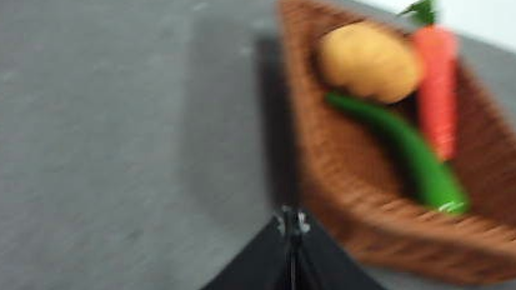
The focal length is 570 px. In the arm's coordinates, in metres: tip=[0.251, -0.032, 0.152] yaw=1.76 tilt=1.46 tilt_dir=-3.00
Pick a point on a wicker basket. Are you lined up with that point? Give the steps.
Wicker basket: at (460, 244)
Spot straight below the gripper: below the picture
Error right in the picture ≈ 0.127 m
Error up in the picture ≈ 0.132 m
Picture right, in the arm's axes = (cos(yaw), sin(yaw)) = (cos(1.76), sin(1.76)) = (-0.188, 0.982)
Picture up, in the arm's axes = (-sin(yaw), cos(yaw)) = (-0.982, -0.188)
Move = error right · picture right + error up · picture up = 0.127 · (-0.188, 0.982) + 0.132 · (-0.982, -0.188) = (-0.154, 0.100) m
Goal = tip + move = (0.251, -0.032) + (-0.154, 0.100) = (0.097, 0.068) m
Distance to move = √((-0.154)² + 0.100²) = 0.184 m
Lined up (within 0.02 m)? 0.184 ≥ 0.02, so no
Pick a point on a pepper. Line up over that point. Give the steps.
Pepper: at (435, 186)
Spot straight below the gripper: below the picture
Error right in the picture ≈ 0.137 m
Error up in the picture ≈ 0.206 m
Picture right, in the arm's axes = (cos(yaw), sin(yaw)) = (cos(1.76), sin(1.76)) = (-0.188, 0.982)
Picture up, in the arm's axes = (-sin(yaw), cos(yaw)) = (-0.982, -0.188)
Move = error right · picture right + error up · picture up = 0.137 · (-0.188, 0.982) + 0.206 · (-0.982, -0.188) = (-0.228, 0.096) m
Goal = tip + move = (0.251, -0.032) + (-0.228, 0.096) = (0.023, 0.064) m
Distance to move = √((-0.228)² + 0.096²) = 0.247 m
Already lined up (within 0.02 m)? 0.247 ≥ 0.02, so no
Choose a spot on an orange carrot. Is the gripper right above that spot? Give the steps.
Orange carrot: at (435, 43)
Spot straight below the gripper: below the picture
Error right in the picture ≈ 0.158 m
Error up in the picture ≈ 0.383 m
Picture right, in the arm's axes = (cos(yaw), sin(yaw)) = (cos(1.76), sin(1.76)) = (-0.188, 0.982)
Picture up, in the arm's axes = (-sin(yaw), cos(yaw)) = (-0.982, -0.188)
Move = error right · picture right + error up · picture up = 0.158 · (-0.188, 0.982) + 0.383 · (-0.982, -0.188) = (-0.406, 0.083) m
Goal = tip + move = (0.251, -0.032) + (-0.406, 0.083) = (-0.155, 0.051) m
Distance to move = √((-0.406)² + 0.083²) = 0.414 m
Lined up (within 0.02 m)? 0.414 ≥ 0.02, so no
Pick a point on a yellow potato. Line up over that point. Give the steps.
Yellow potato: at (365, 59)
Spot straight below the gripper: below the picture
Error right in the picture ≈ 0.093 m
Error up in the picture ≈ 0.338 m
Picture right, in the arm's axes = (cos(yaw), sin(yaw)) = (cos(1.76), sin(1.76)) = (-0.188, 0.982)
Picture up, in the arm's axes = (-sin(yaw), cos(yaw)) = (-0.982, -0.188)
Move = error right · picture right + error up · picture up = 0.093 · (-0.188, 0.982) + 0.338 · (-0.982, -0.188) = (-0.349, 0.028) m
Goal = tip + move = (0.251, -0.032) + (-0.349, 0.028) = (-0.098, -0.004) m
Distance to move = √((-0.349)² + 0.028²) = 0.350 m
Already lined up (within 0.02 m)? 0.350 ≥ 0.02, so no
